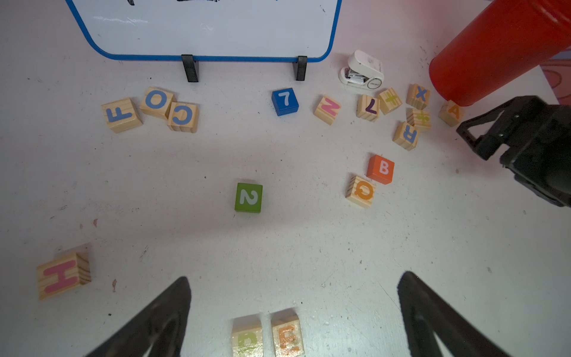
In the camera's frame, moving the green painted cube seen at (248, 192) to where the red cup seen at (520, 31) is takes 34.3 centimetres to the right, 19.1 centimetres up and 2.3 centimetres forward.
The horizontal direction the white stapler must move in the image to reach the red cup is right.
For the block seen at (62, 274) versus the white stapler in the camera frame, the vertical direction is down.
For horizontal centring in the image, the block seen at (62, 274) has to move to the right.
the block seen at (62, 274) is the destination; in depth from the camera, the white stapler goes closer
